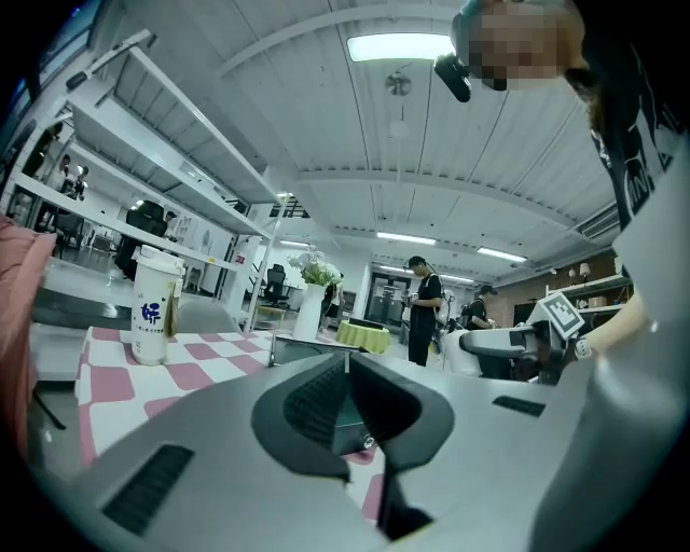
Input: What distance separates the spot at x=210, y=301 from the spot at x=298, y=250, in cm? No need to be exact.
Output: 344 cm
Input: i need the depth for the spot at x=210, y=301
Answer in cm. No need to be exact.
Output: 143 cm
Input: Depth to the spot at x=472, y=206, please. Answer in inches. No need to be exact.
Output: 86 in
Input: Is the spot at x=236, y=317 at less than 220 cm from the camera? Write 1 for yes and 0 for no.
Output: 1
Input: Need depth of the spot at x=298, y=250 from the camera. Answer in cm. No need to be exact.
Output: 472 cm
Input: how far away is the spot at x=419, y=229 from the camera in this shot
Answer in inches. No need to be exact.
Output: 134 in
